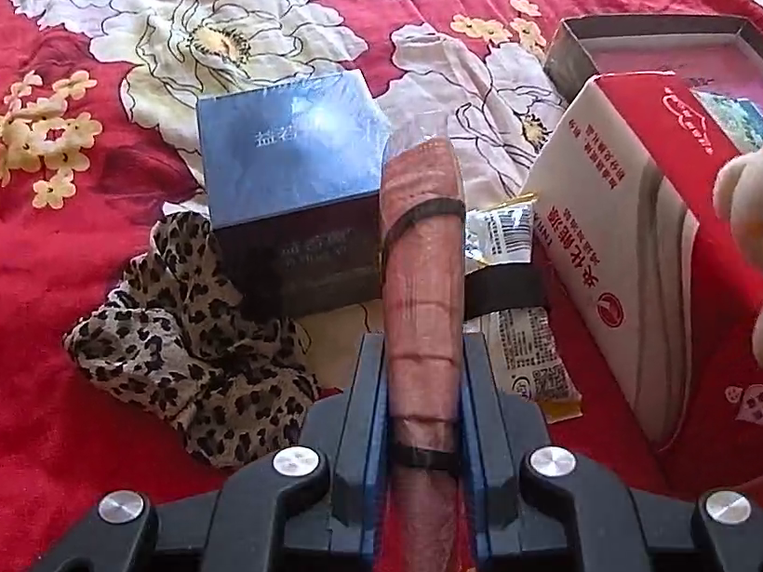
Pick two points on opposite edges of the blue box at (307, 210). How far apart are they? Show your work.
Real size ≈ 9.9 cm
Edge pixels: (280, 83), (328, 310)
Apparent size = √((328 - 280)² + (310 - 83)²) = 232 px
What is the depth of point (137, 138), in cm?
27.1
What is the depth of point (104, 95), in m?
0.279
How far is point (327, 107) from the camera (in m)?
0.230
